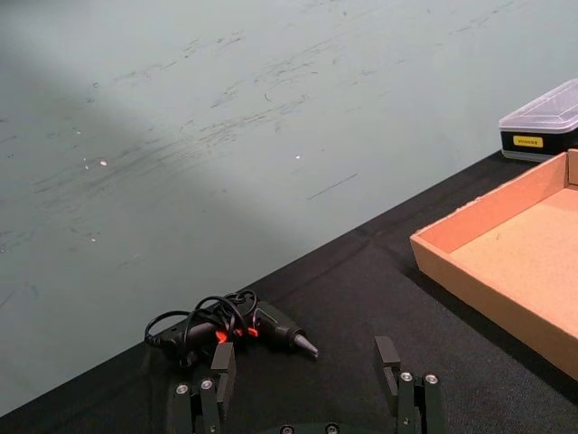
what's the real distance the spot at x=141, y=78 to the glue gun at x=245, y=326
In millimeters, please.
452
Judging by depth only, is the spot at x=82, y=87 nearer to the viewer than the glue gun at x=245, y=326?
No.
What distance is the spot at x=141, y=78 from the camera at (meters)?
0.57
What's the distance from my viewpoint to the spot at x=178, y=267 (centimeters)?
67
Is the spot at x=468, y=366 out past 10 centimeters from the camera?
Yes.
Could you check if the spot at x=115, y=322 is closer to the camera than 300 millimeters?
No.
